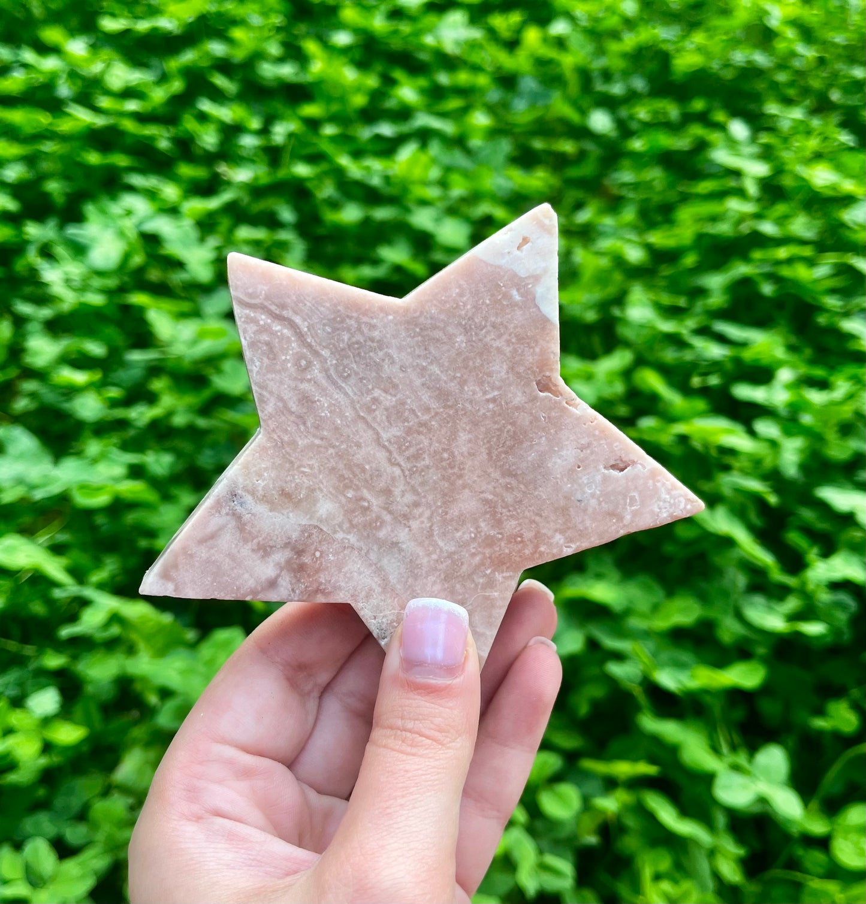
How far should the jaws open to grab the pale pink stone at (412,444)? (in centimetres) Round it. 8
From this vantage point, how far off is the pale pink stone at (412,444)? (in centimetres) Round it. 19
